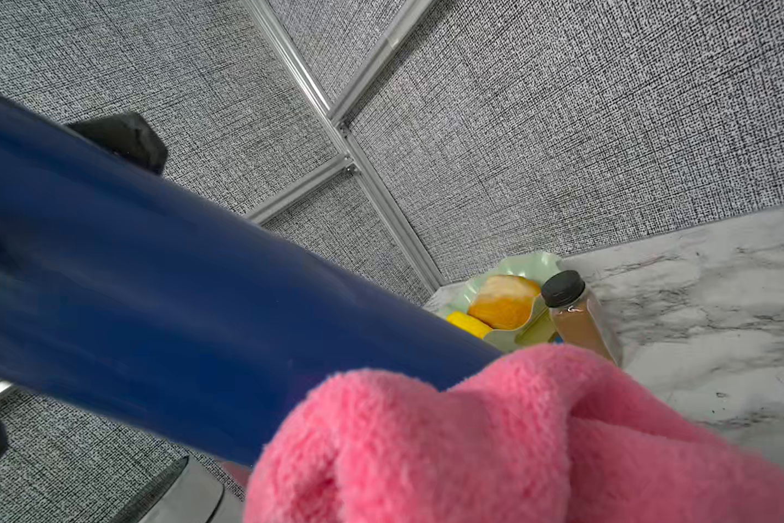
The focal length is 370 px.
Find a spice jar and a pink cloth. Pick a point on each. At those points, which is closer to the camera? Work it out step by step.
Spice jar: pixel (575, 310), depth ≈ 36.8 cm
Pink cloth: pixel (399, 459), depth ≈ 5.4 cm
Comparison: 5.4 < 36.8
Closer to the camera: pink cloth
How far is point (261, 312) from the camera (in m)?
0.100
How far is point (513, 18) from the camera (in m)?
0.536
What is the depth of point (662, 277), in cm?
47.9
